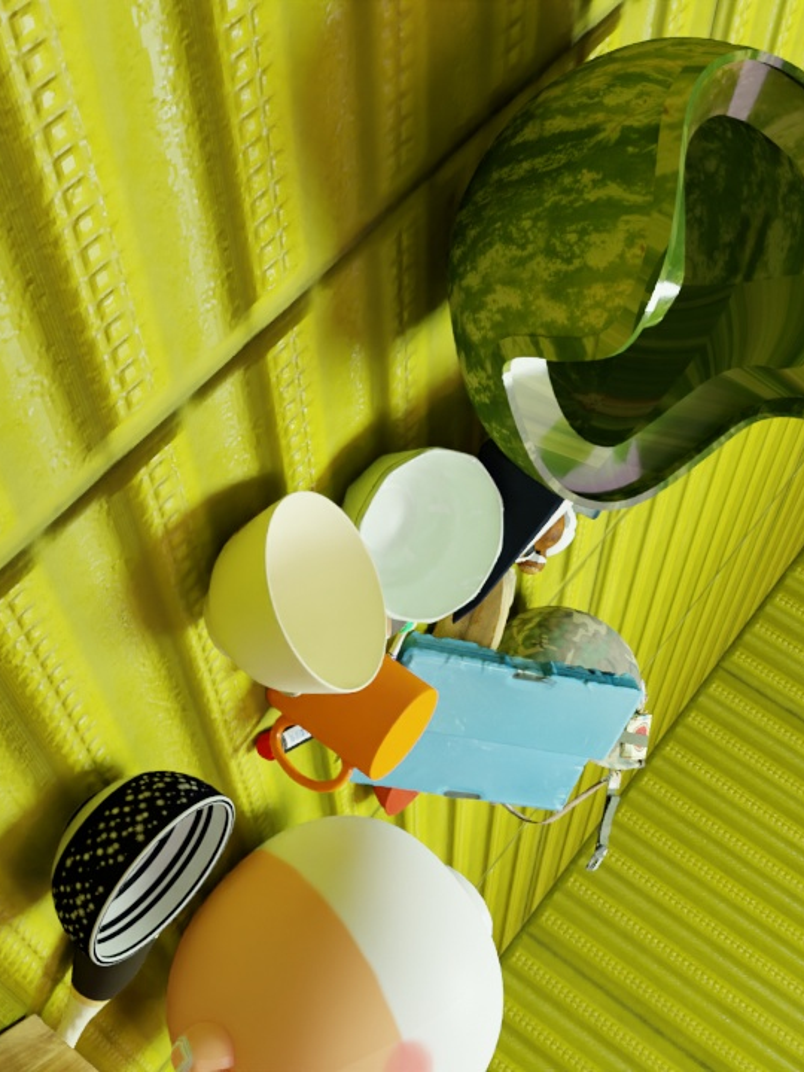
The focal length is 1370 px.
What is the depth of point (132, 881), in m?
0.790
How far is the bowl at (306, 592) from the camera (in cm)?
79.1
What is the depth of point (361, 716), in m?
0.935
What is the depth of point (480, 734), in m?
1.205
